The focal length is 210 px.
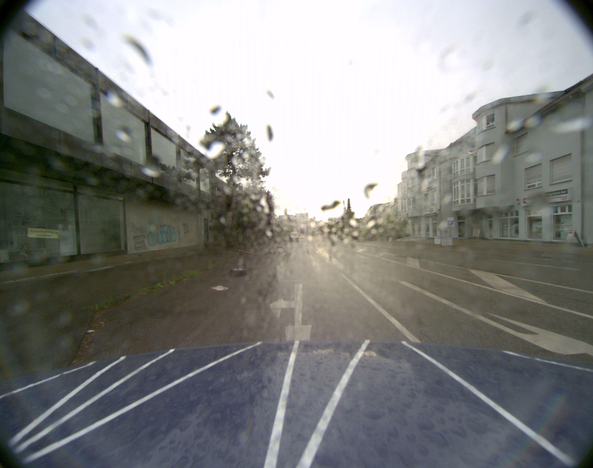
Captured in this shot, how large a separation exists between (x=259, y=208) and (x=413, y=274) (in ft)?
80.8

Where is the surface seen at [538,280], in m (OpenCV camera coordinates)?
(7.36, 1.34, 6.36)

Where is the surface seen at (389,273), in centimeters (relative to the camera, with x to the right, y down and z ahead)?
(359, 145, 816)

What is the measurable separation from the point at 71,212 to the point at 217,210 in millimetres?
13183

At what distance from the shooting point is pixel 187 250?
15.4 metres

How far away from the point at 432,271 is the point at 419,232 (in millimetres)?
26173

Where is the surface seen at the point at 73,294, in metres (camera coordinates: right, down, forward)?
(-5.87, 1.54, 5.45)

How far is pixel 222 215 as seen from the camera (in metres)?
21.4

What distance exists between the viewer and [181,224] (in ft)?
48.4

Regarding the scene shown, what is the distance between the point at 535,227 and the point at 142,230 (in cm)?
2725

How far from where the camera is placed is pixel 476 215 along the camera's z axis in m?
22.7

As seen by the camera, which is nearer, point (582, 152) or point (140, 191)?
point (140, 191)

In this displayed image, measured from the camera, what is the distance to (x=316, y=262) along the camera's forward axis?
1197 centimetres

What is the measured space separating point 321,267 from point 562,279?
26.3ft

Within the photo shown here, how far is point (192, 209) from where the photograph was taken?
16291mm

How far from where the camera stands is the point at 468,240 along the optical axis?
21374 mm

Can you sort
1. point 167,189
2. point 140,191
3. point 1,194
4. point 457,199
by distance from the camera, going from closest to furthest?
point 1,194
point 140,191
point 167,189
point 457,199

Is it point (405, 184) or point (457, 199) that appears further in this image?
point (405, 184)

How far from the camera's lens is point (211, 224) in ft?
63.2

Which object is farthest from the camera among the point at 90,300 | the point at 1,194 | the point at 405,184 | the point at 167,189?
the point at 405,184

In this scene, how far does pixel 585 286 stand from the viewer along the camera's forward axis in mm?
5469

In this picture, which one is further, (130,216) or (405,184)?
(405,184)

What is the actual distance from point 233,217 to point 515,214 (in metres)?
25.5
